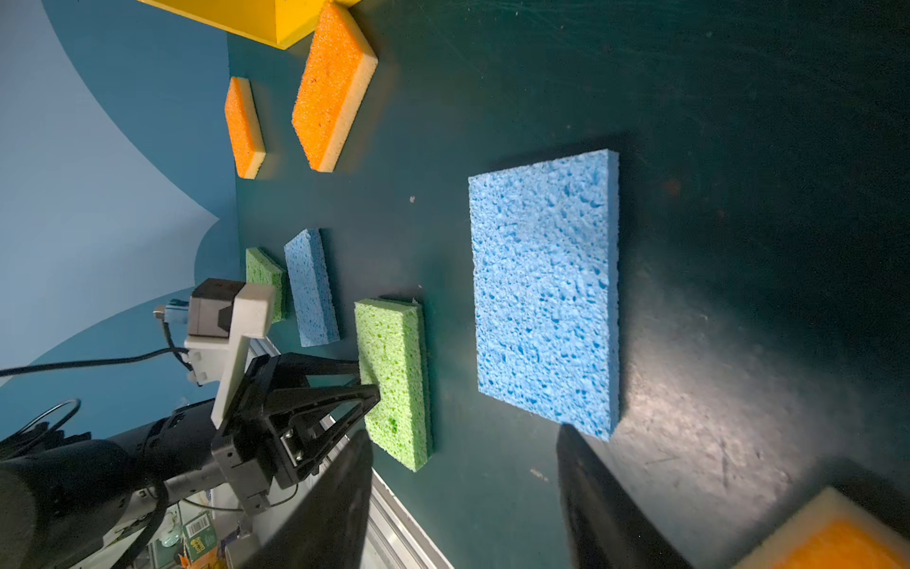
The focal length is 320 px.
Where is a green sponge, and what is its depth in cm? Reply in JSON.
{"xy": [390, 323], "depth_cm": 24.4}
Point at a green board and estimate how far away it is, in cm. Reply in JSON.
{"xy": [744, 101], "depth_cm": 11.4}
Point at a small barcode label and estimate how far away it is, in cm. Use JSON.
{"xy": [200, 522], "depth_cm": 71.4}
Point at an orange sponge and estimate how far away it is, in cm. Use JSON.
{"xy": [241, 117], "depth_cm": 44.8}
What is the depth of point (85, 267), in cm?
51.3
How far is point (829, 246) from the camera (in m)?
0.104
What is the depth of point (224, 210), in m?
0.614
